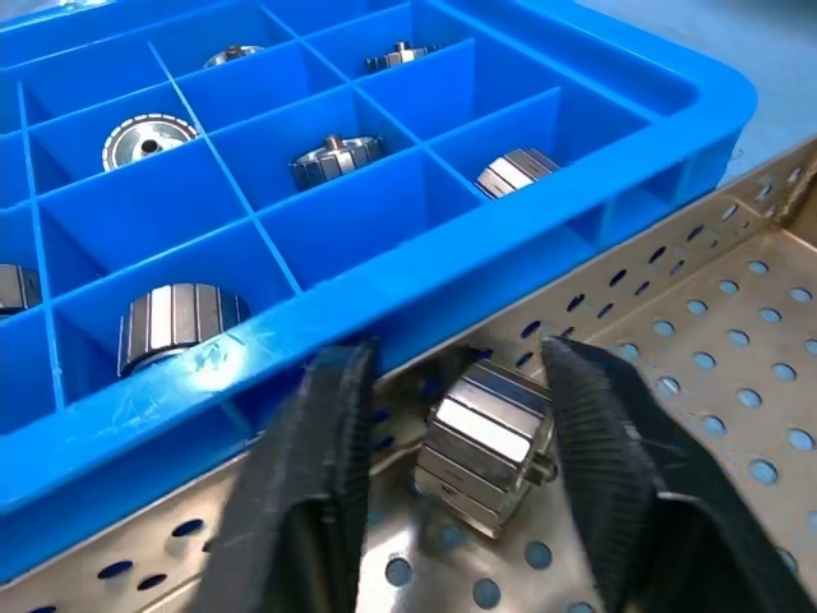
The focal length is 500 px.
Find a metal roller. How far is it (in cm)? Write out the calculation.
Pixel: (174, 318)
Edge pixels: (120, 343), (226, 292)
Apparent size = √((226 − 120)² + (343 − 292)²) = 118 px
True size ≈ 2.6 cm
Distance = focal length × true size / apparent size = 500 × 2.6 / 118 = 11.0 cm
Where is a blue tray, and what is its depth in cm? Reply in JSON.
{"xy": [396, 252], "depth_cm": 10.2}
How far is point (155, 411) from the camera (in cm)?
8.3
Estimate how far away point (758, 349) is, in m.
0.14
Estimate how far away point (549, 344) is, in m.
0.11
